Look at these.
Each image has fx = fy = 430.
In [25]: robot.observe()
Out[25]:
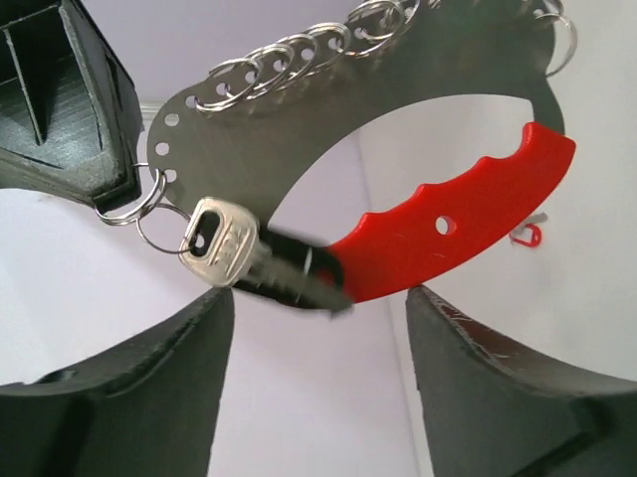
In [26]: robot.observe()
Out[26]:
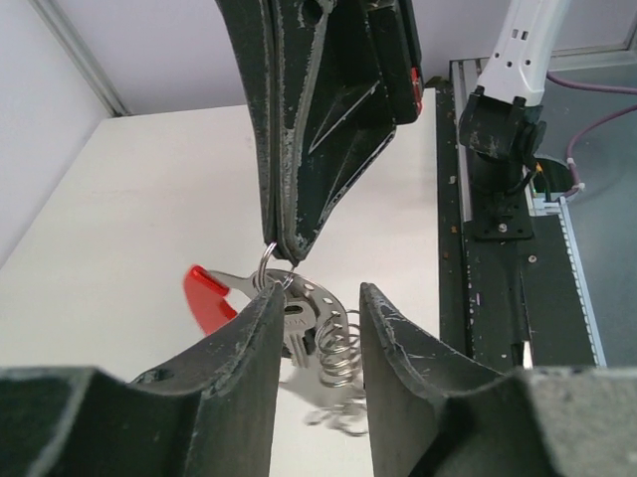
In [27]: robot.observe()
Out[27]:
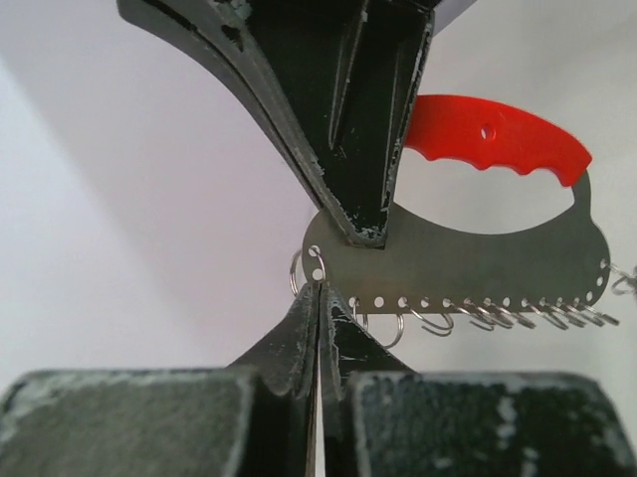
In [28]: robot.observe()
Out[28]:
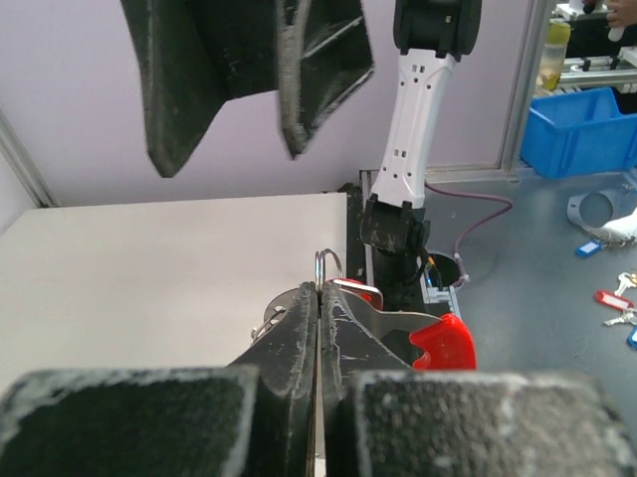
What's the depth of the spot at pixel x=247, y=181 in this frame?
36.6 inches
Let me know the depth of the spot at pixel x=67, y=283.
29.2 inches
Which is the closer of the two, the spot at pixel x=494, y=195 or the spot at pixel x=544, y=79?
the spot at pixel x=494, y=195
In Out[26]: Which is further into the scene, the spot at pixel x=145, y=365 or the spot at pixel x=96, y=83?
the spot at pixel x=96, y=83
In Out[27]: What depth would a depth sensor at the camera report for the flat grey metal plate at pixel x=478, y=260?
6.6 inches
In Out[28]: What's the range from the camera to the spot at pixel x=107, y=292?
28.2 inches
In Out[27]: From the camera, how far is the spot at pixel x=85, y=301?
26.9 inches
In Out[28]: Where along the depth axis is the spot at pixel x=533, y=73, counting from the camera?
29.5 inches
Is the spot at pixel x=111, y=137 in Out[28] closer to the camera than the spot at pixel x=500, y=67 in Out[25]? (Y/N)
N
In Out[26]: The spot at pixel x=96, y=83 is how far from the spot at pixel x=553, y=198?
35.5 inches
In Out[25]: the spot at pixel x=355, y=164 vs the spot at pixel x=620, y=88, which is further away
the spot at pixel x=355, y=164
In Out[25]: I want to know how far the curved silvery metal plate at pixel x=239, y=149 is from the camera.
4.9 inches
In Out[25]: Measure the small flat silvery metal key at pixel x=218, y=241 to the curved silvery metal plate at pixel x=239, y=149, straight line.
1.1 inches
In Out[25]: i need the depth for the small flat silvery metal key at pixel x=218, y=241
4.8 inches
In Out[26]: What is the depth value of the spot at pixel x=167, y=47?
33.1 inches
